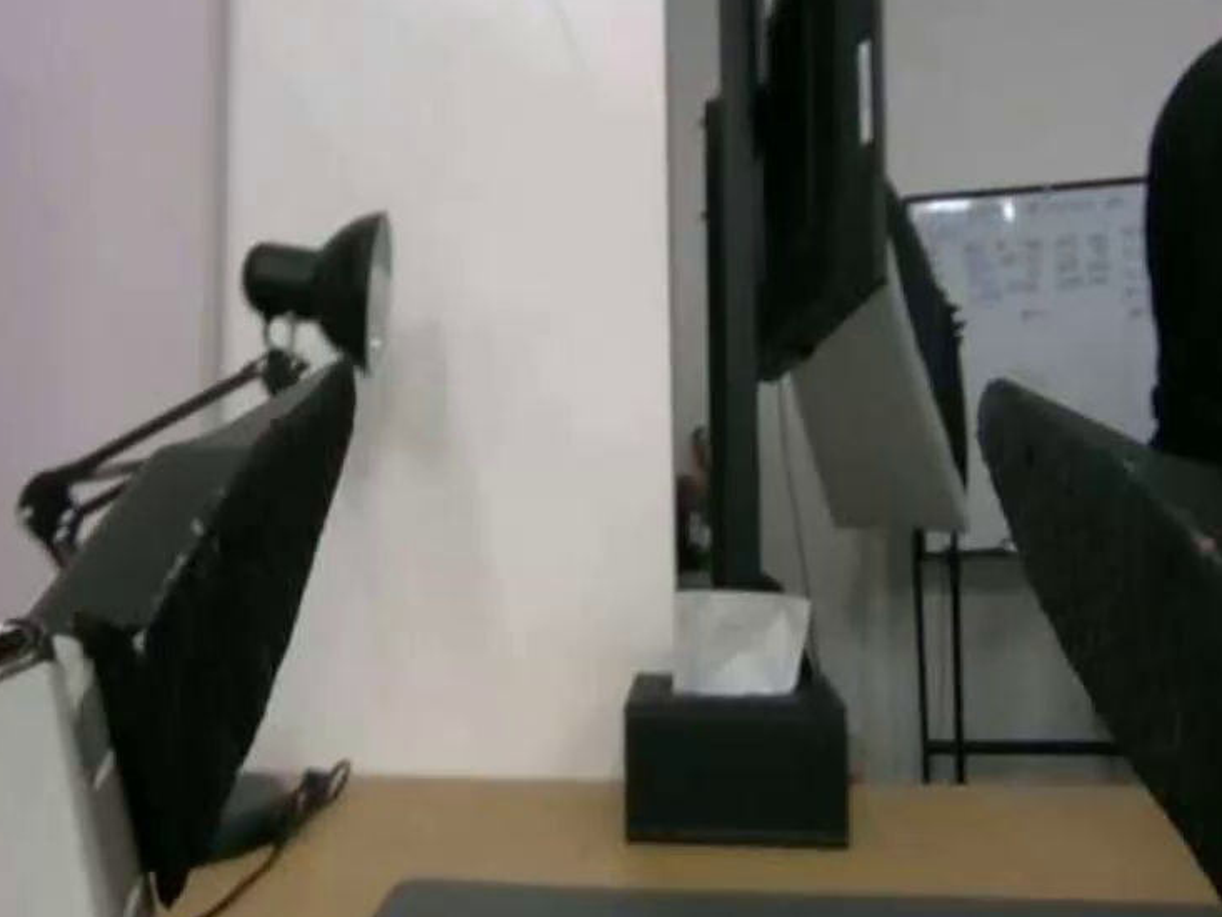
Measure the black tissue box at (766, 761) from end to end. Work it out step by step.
Physical size ≈ 19.3 cm
Edges: (625, 760), (847, 762)
Size in the image = √((847 − 625)² + (762 − 760)²) = 222 px
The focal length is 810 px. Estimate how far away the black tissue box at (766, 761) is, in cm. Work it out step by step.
Distance = focal length × physical size ÷ size in the image = 810 × 19.3 ÷ 222 = 70.4 cm
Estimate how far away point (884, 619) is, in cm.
283.4
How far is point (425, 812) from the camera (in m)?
0.796
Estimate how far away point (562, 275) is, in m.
0.919
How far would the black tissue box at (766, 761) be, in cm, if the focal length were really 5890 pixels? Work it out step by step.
Distance = focal length × physical size ÷ size in the image = 5890 × 19.3 ÷ 222 = 512.1 cm
